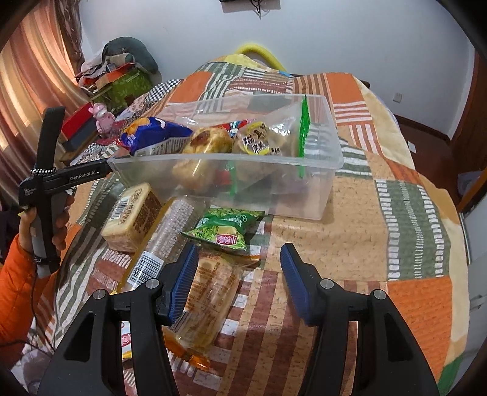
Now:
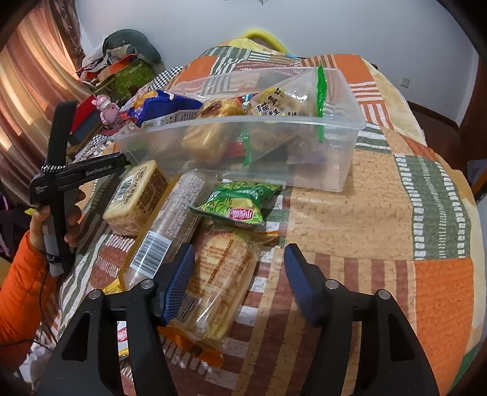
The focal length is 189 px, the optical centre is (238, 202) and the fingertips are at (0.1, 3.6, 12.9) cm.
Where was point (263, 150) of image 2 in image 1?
[248, 181]
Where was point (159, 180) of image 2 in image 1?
[153, 202]
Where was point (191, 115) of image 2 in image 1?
[181, 142]
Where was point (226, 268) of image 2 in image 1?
[213, 288]
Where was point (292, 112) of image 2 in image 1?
[276, 148]
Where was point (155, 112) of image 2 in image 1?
[148, 140]
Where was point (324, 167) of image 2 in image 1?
[305, 195]
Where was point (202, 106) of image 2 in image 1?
[192, 134]
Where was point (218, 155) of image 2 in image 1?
[206, 185]
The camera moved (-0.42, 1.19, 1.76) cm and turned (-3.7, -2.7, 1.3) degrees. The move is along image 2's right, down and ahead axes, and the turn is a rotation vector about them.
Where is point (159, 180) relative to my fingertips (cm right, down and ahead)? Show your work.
Match in image 1: (153, 202)
Lens distortion: too large to triangulate
Depth by eye: about 17.9 cm
Right of the camera: about -8.1 cm
Down from the camera: about -2.2 cm
Offset = (right, down, depth) - fingertips = (-8.1, -2.2, 17.9) - (0.1, 3.6, 12.9) = (-8.2, -5.8, 5.0) cm
Between the fingers? no
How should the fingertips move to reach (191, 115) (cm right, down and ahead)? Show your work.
Match in image 1: (181, 142)
Lens distortion: too large to triangulate
Depth by eye: about 20.0 cm
Right of the camera: about -5.5 cm
Down from the camera: about -10.2 cm
Offset = (right, down, depth) - fingertips = (-5.5, -10.2, 20.0) - (0.1, 3.6, 12.9) = (-5.6, -13.8, 7.1) cm
Between the fingers? no
